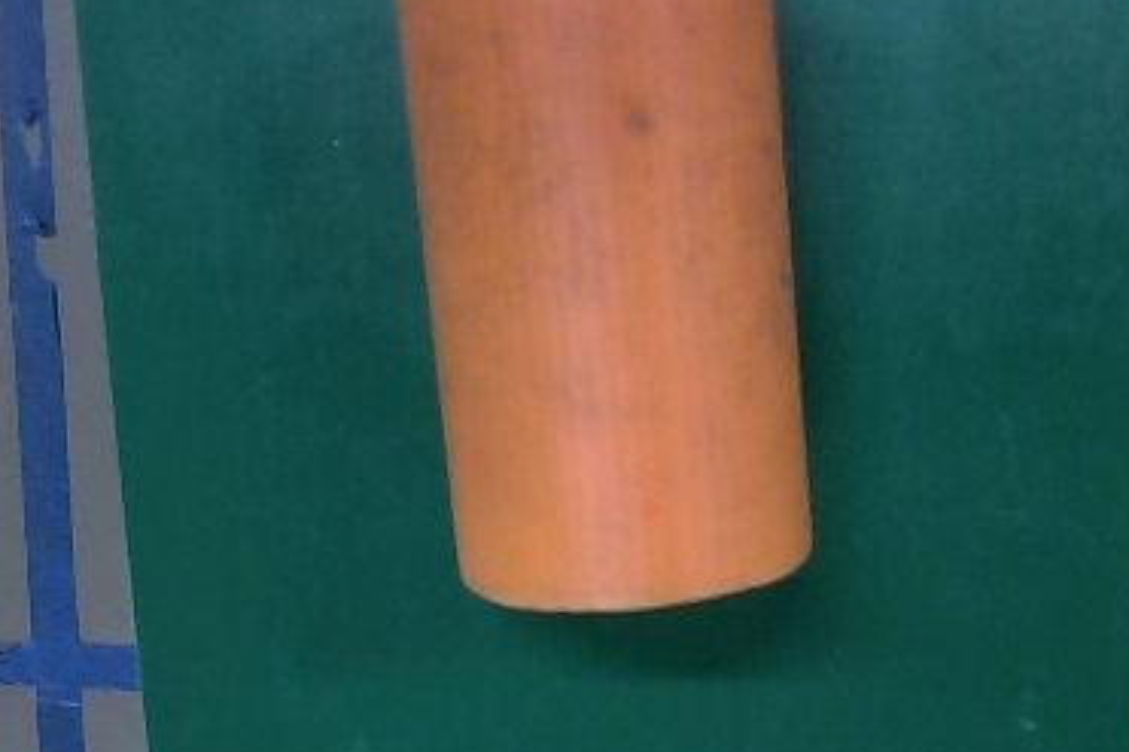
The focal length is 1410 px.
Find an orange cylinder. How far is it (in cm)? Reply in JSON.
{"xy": [588, 28], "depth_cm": 14.6}
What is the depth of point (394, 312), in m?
0.200
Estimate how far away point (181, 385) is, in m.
0.204
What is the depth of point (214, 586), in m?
0.209
